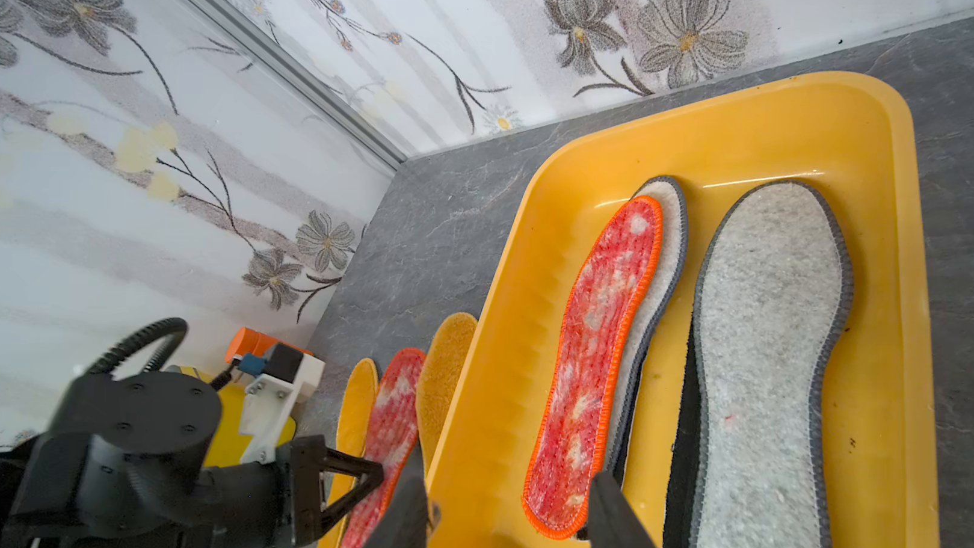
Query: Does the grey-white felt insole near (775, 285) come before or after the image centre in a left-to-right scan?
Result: after
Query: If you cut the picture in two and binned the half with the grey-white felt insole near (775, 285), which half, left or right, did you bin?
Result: right
